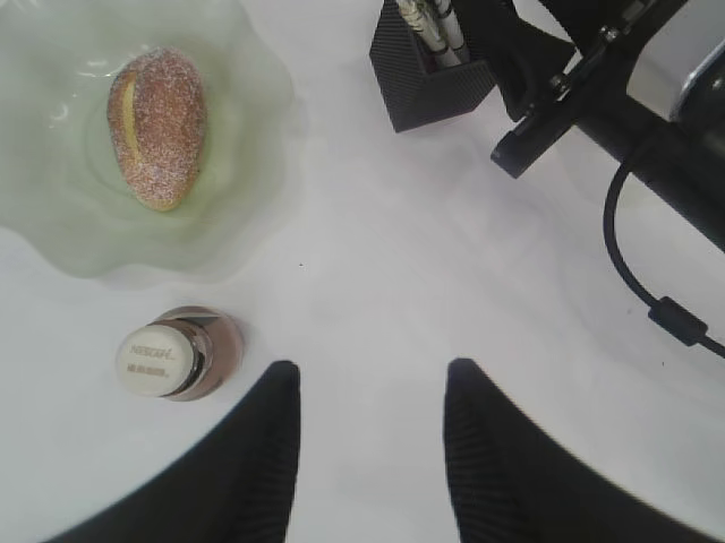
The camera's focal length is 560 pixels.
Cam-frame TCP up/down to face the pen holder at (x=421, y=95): Up
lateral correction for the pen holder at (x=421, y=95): Right
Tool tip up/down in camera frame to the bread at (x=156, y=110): Up
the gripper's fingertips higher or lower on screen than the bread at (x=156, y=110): Lower
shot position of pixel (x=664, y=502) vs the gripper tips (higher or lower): Lower
